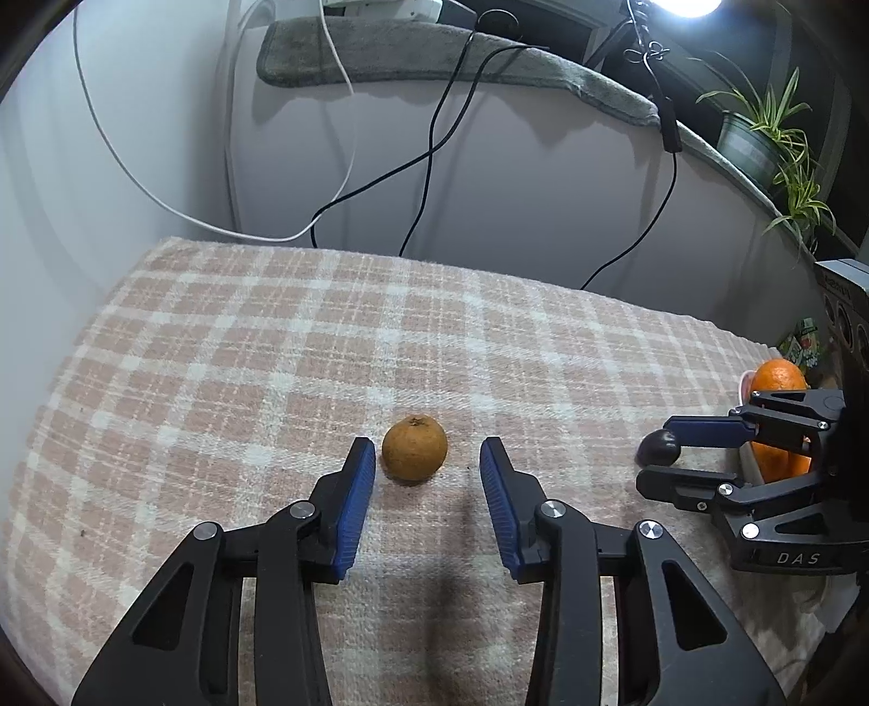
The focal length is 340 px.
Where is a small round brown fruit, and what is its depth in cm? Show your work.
Position in the image: (414, 445)
Endpoints: (414, 415), (414, 480)
Span in pixels = 480 - 415 = 65 px
Actual span: about 2.5 cm
Depth = focal length * actual span / span in pixels = 340 * 2.5 / 65 = 13.1 cm
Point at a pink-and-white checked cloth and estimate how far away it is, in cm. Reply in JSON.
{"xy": [227, 376], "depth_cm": 14.2}
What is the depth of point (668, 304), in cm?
44.9
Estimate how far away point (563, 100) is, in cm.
24.8
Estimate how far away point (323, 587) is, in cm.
9.5
